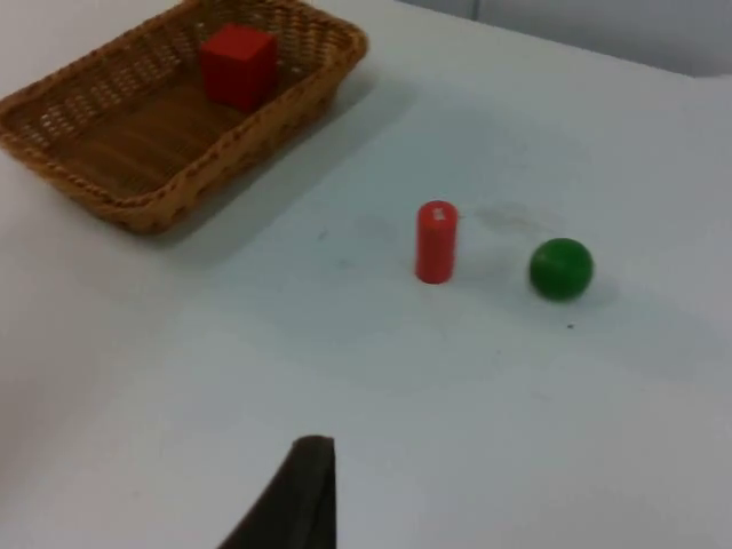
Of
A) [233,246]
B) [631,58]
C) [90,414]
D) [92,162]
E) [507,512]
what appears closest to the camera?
[507,512]

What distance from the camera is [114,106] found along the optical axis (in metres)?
0.634

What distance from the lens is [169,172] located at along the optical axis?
58.8 cm

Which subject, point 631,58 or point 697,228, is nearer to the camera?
point 697,228

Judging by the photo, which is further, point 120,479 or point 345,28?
point 345,28

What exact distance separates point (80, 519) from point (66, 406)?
0.269 ft

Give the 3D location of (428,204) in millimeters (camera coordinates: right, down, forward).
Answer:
(44, -63, 486)

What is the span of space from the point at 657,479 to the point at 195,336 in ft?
1.023

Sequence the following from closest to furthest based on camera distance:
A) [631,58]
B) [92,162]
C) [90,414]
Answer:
[90,414] < [92,162] < [631,58]

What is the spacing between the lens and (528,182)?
593mm

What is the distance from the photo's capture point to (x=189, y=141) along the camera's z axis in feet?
2.014

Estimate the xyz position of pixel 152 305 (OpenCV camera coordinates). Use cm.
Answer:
(-15.5, 0.8, 51.2)

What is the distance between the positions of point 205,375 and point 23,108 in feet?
0.934

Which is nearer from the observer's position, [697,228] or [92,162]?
[697,228]

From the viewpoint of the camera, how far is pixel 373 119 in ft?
2.148

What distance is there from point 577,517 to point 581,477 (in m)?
0.025

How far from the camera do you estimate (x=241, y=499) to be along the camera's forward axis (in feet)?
1.350

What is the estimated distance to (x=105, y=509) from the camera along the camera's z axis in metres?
0.410

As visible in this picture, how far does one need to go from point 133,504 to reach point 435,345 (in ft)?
0.708

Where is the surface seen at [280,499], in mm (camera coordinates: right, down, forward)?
(-11, 26, 90)

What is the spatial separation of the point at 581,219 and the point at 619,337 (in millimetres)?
120

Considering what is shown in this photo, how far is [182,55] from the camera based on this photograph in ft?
2.209

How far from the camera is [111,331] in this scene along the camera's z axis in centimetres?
49.7
